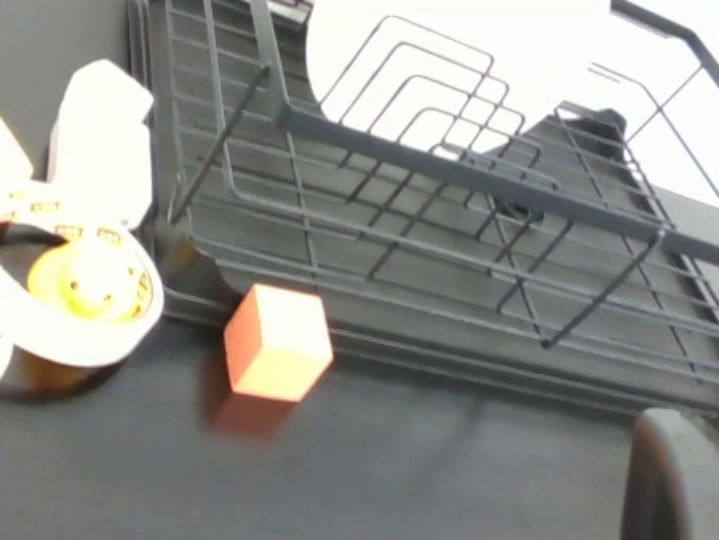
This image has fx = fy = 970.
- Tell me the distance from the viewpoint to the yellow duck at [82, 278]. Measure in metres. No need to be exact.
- around 0.40 metres
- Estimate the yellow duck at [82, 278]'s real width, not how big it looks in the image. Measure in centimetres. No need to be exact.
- around 4 centimetres
